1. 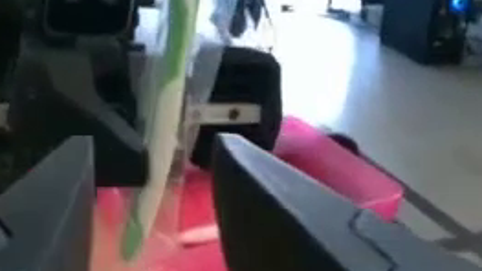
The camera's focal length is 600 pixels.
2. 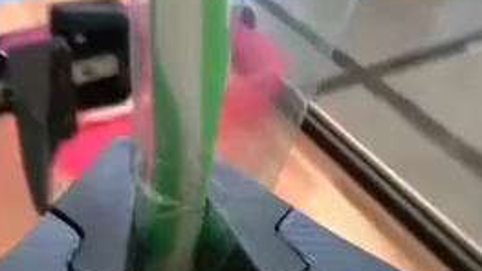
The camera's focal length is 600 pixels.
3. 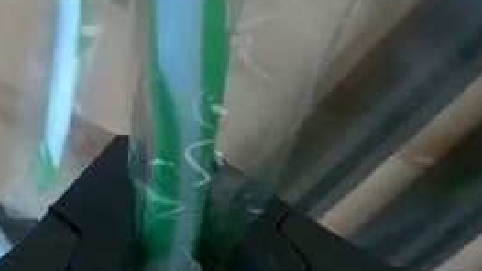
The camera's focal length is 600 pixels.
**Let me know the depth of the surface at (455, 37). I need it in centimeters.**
around 19.8 cm

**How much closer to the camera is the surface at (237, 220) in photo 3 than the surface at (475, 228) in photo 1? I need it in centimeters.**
211.4 cm

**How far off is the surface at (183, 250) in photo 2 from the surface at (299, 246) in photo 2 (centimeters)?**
around 1.5 cm

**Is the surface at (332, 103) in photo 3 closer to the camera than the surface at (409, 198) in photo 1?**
yes

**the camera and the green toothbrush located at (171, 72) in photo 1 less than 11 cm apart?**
no

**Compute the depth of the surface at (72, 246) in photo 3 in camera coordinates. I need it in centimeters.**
around 6.5 cm

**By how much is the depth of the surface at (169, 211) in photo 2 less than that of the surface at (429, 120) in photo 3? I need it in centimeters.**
13.5 cm

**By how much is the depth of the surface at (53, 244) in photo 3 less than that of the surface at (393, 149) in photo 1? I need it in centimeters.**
255.6 cm

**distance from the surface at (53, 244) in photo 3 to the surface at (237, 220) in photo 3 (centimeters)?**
around 2.3 cm

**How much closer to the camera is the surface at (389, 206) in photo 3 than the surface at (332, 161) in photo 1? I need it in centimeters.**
43.1 cm

